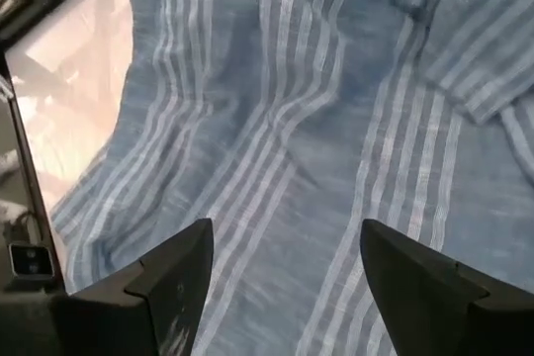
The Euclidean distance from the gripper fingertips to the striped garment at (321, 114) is 209 mm.
